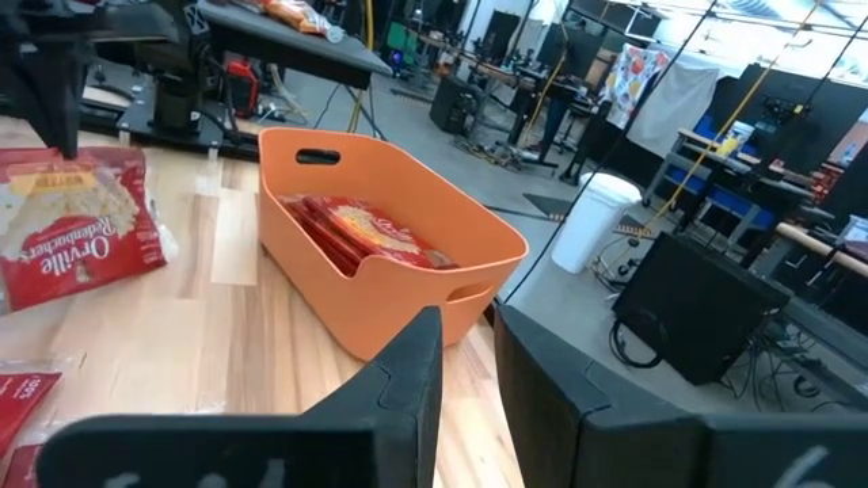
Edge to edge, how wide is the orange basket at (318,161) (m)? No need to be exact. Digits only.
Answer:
0.28
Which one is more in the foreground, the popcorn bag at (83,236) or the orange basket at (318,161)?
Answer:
popcorn bag
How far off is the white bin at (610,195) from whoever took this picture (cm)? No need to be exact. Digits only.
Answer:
255
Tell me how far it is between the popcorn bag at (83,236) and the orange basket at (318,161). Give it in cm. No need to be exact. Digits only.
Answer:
25
